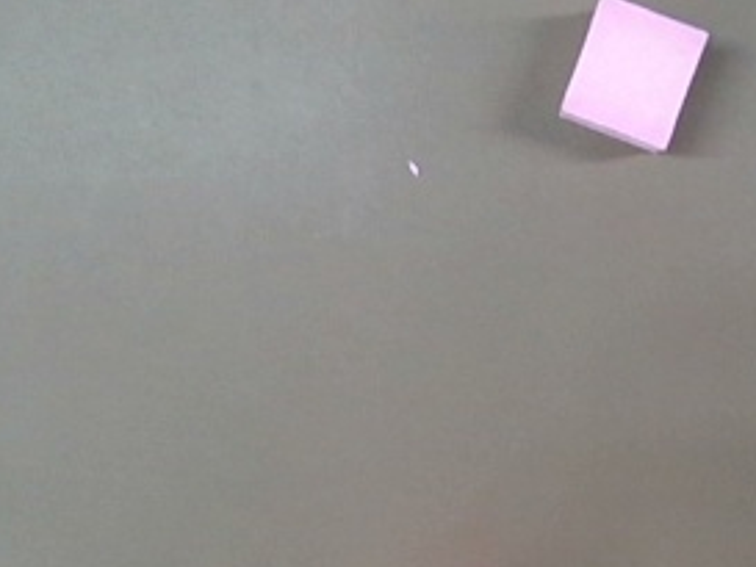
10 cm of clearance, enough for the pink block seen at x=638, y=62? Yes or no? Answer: Yes
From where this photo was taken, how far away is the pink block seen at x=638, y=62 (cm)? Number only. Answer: 55.5
